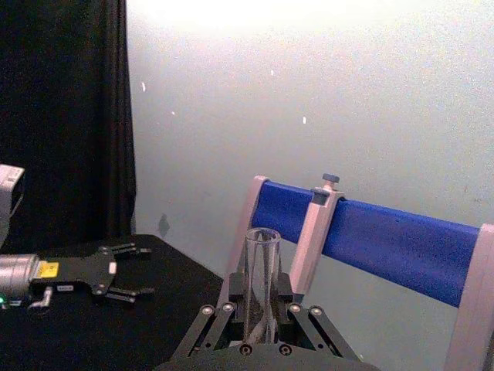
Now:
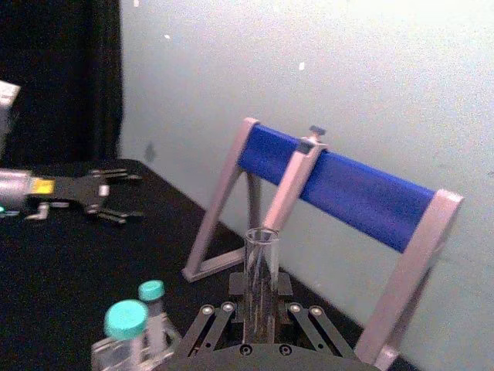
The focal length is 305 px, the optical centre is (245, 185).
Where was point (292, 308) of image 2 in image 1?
on the gripper
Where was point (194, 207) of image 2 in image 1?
[211, 277]
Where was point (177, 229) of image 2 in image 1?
[192, 305]
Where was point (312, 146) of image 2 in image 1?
[328, 195]
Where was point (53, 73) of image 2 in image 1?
[69, 158]
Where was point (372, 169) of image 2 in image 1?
[398, 212]
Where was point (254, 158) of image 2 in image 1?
[268, 216]
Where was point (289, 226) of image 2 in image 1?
[315, 290]
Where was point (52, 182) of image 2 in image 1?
[58, 263]
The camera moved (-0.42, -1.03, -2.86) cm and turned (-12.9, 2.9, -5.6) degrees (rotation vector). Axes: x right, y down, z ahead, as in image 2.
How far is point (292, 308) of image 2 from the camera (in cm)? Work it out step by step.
Match in image 1: it moves with the camera, so can't triangulate
Depth by eye ≈ 13.8 cm
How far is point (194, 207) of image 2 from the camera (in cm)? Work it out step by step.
Match in image 1: (211, 277)
Lens distortion: small
Corrected for the turn = (211, 277) rotated by (12.9, -2.9, 5.6) degrees = (192, 202)
Parallax in y = 202 - 207 = -5 px, too small to triangulate
Depth by eye ≈ 75.1 cm
